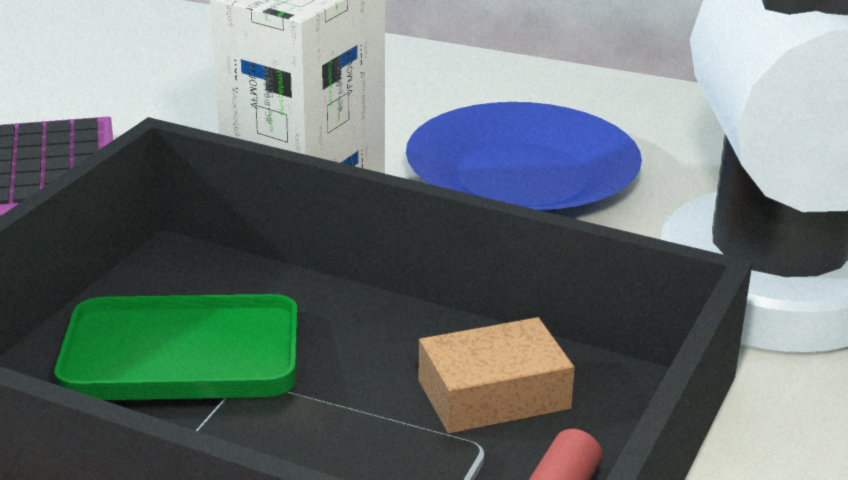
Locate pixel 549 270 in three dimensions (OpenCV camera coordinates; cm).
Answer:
(7.0, 1.7, 79.9)

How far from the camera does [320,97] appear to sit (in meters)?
0.849

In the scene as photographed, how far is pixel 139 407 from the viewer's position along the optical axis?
756 millimetres

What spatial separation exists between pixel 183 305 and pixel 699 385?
0.304 meters

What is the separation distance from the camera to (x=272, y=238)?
878mm

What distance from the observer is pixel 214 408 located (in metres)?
0.756

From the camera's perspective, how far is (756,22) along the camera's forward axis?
770 mm

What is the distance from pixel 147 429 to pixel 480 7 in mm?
705

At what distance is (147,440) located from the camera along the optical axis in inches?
24.61

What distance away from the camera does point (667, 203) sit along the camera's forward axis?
96.5cm

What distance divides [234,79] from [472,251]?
17.8 cm

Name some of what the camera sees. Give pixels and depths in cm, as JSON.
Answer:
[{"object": "tray", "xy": [180, 347], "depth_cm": 78.8}, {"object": "phone", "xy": [342, 440], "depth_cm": 72.2}]

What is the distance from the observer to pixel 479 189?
0.969 metres

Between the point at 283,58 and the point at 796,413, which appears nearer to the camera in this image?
the point at 796,413

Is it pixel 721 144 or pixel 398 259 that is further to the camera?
pixel 721 144

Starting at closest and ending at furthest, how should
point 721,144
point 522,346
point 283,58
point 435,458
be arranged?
point 435,458 → point 522,346 → point 283,58 → point 721,144

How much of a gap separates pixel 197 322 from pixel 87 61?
413 millimetres

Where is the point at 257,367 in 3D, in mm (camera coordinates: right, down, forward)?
(-89, 68, 771)
